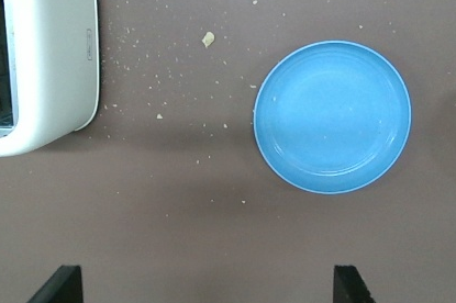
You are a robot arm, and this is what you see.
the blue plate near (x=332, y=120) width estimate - 7.9 in
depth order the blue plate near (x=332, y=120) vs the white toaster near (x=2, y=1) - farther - The blue plate
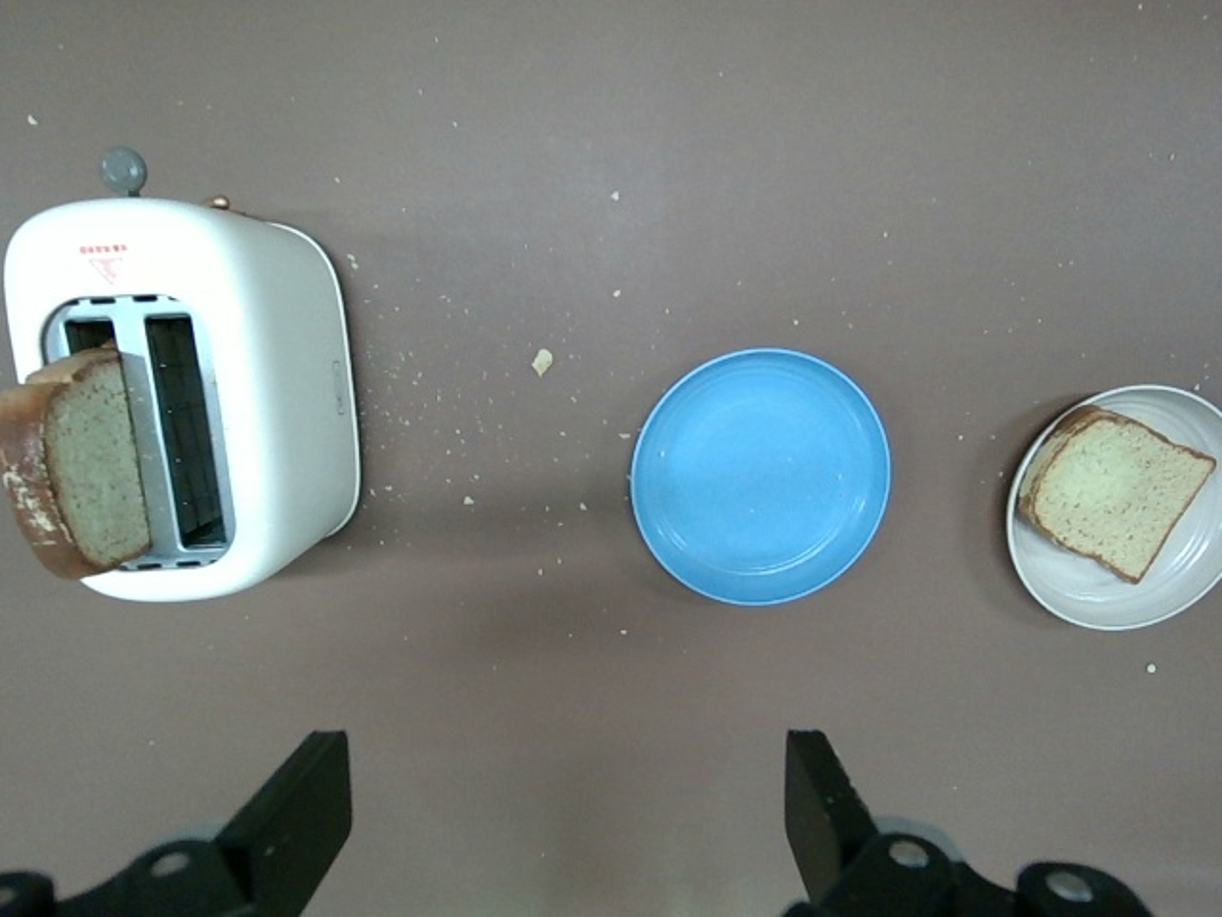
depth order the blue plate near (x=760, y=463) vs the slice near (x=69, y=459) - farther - The blue plate
